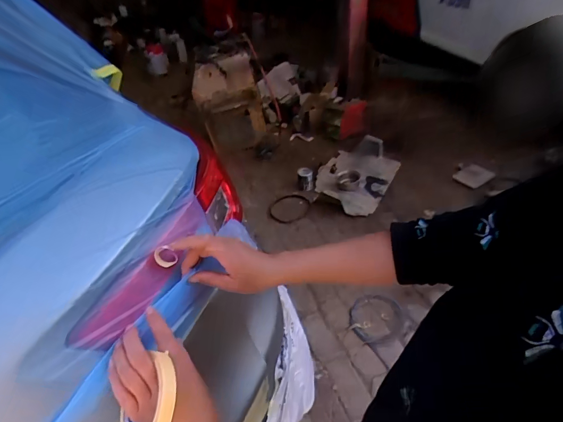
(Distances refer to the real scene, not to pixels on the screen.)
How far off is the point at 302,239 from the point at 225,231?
159.3 centimetres

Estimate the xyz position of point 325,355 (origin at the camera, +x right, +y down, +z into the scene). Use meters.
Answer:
(0.193, 0.629, 1.513)

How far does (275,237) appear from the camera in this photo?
2075 millimetres

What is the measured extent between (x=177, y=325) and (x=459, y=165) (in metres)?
2.384

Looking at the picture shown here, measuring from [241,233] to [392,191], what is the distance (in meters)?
1.878

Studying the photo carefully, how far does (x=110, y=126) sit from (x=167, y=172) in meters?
0.101

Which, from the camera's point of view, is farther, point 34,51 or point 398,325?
point 398,325

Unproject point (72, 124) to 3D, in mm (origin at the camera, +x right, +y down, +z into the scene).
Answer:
(-281, -117, 474)

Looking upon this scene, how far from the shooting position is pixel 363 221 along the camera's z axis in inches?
86.34

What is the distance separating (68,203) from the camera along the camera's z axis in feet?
1.410

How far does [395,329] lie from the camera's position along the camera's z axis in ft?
5.298

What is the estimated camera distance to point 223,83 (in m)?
2.561

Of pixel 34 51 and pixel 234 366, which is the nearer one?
pixel 34 51

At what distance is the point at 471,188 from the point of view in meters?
2.282

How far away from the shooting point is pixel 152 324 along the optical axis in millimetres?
404

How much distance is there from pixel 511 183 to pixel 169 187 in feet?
8.306

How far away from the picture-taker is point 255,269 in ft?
1.535

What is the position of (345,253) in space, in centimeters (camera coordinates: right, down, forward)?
(9.1, 6.1, 49.4)

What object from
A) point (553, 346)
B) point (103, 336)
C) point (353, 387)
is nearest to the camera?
point (553, 346)

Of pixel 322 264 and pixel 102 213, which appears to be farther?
pixel 322 264

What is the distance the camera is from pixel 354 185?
7.755ft

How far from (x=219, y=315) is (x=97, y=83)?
50.7 cm

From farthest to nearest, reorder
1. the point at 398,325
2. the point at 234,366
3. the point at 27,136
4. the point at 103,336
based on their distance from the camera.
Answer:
the point at 398,325 > the point at 234,366 > the point at 27,136 > the point at 103,336
